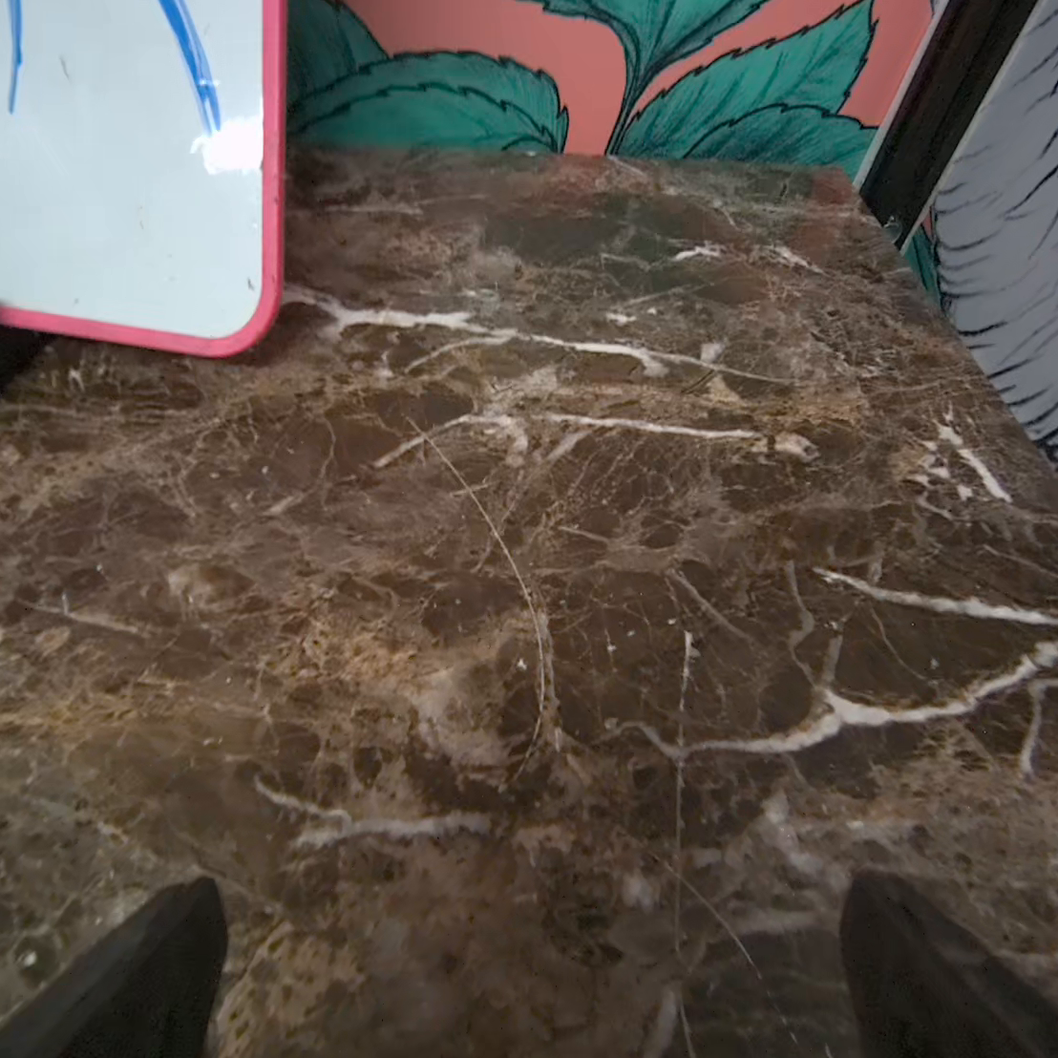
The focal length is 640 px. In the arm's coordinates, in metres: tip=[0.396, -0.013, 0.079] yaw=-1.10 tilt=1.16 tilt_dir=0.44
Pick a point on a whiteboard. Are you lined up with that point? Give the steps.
Whiteboard: pixel (11, 131)
Going straight down, the gripper lands at: (499, 989)
Gap right in the image ≈ -0.169 m
Gap up in the image ≈ 0.204 m
Image right, in the arm's axes = (cos(yaw), sin(yaw)) = (cos(-1.10), sin(-1.10)) = (0.454, -0.891)
Image up, in the arm's axes = (-sin(yaw), cos(yaw)) = (0.891, 0.454)
Move = gap right · image right + gap up · image up = -0.169 · (0.454, -0.891) + 0.204 · (0.891, 0.454) = (0.105, 0.243) m
Goal = tip + move = (0.396, -0.013) + (0.105, 0.243) = (0.501, 0.230) m
Length of the move = √(0.105² + 0.243²) = 0.265 m
Lined up (within 0.02 m)? 0.265 ≥ 0.02, so no
